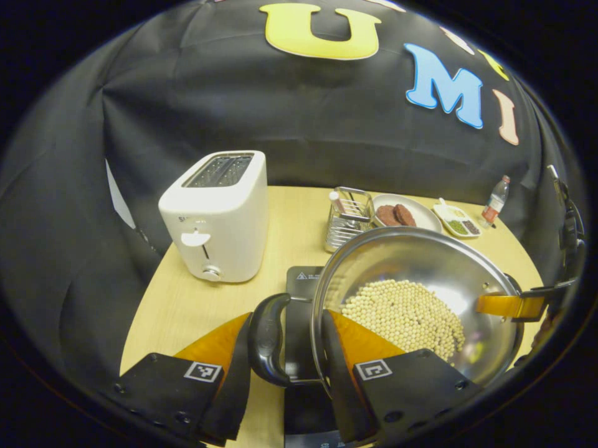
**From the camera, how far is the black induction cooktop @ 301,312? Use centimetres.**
about 19.1 centimetres

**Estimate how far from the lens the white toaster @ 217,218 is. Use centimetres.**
about 18.0 centimetres

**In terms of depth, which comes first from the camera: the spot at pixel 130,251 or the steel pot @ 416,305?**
the steel pot @ 416,305

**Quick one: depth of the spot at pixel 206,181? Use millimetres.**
about 224 millimetres

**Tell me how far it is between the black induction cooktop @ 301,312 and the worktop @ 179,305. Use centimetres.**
about 16.7 centimetres

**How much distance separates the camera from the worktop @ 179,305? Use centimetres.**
about 21.3 centimetres

